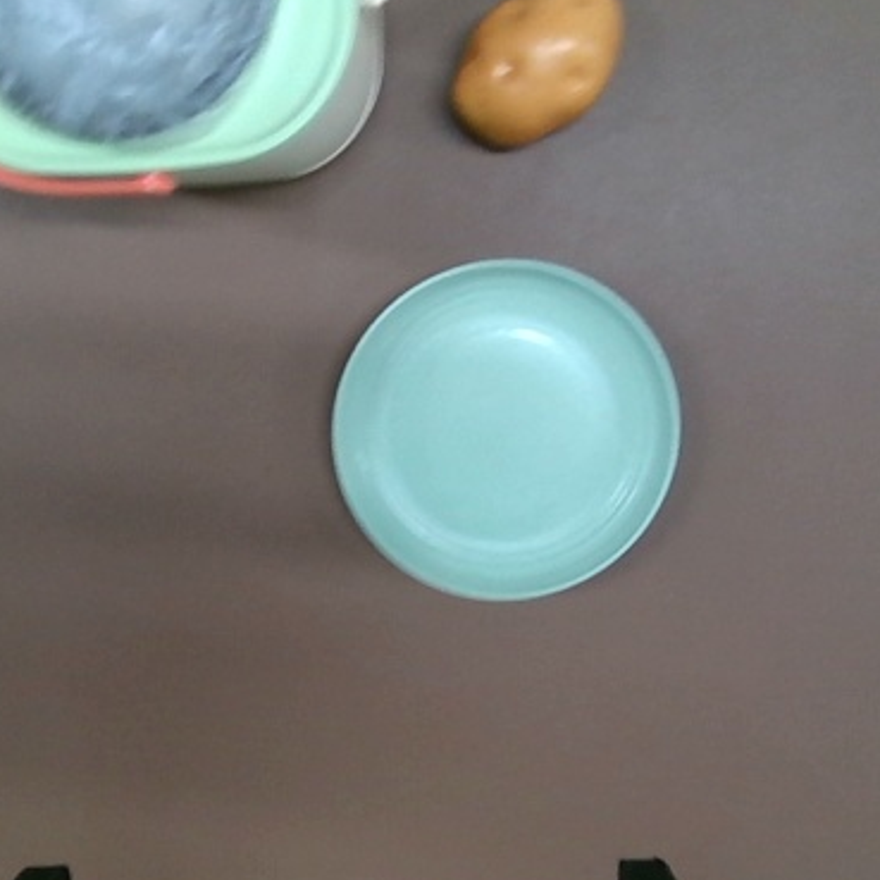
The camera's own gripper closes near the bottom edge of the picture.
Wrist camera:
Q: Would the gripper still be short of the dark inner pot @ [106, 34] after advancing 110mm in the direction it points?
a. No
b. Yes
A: b. Yes
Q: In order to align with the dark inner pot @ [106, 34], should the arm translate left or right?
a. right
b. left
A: b. left
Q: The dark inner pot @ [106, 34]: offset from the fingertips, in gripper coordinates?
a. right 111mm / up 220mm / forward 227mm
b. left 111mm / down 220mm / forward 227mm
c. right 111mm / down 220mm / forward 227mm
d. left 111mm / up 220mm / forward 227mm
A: d. left 111mm / up 220mm / forward 227mm
